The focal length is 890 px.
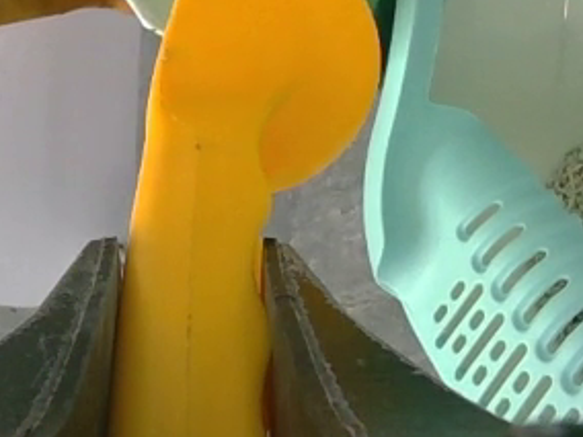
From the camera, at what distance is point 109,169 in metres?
1.105

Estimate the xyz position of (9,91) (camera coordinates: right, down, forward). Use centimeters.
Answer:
(-34.0, -15.3, 103.0)

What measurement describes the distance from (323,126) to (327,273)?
453mm

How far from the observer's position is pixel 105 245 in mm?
144

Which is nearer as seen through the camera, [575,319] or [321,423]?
[321,423]

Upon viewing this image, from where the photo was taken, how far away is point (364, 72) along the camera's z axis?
0.182 meters

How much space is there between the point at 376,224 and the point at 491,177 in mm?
47

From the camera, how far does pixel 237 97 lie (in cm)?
16.2

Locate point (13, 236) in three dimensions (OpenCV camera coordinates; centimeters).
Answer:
(-34.3, 2.3, 106.5)

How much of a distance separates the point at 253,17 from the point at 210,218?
5.2cm

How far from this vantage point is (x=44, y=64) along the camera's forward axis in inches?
41.02

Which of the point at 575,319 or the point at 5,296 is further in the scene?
the point at 5,296

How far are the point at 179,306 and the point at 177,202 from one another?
0.023 meters

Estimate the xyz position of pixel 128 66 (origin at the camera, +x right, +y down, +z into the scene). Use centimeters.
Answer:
(-20.6, -19.1, 109.0)

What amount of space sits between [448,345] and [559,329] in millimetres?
48

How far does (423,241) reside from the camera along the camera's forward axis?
0.337 meters

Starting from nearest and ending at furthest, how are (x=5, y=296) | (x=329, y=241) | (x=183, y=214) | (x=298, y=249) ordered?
(x=183, y=214)
(x=329, y=241)
(x=298, y=249)
(x=5, y=296)

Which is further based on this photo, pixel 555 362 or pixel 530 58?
pixel 530 58

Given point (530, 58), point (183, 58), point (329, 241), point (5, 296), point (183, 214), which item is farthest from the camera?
point (5, 296)

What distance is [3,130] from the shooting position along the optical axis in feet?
3.395

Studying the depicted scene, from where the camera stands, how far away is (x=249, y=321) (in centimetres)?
12.6

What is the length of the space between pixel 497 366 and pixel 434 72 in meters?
0.107

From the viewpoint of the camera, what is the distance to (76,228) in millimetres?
1101
